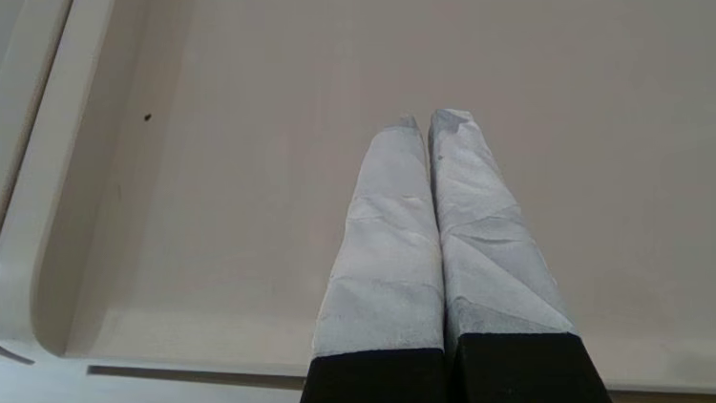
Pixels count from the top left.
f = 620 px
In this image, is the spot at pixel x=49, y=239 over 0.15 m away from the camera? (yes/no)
yes
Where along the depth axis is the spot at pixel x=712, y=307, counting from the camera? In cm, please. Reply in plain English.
In camera coordinates, the spot at pixel x=712, y=307 has a depth of 24.7 cm.
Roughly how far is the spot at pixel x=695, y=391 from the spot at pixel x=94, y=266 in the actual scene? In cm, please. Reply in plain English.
A string stretched from the spot at pixel x=695, y=391 to the spot at pixel x=94, y=266 would measure 24.4 cm.
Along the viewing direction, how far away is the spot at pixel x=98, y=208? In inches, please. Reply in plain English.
The depth of the spot at pixel x=98, y=208 is 10.7 in.
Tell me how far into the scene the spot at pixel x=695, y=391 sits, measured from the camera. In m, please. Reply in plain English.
From the lens, the spot at pixel x=695, y=391 is about 0.230 m away.
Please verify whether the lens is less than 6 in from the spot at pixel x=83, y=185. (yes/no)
no
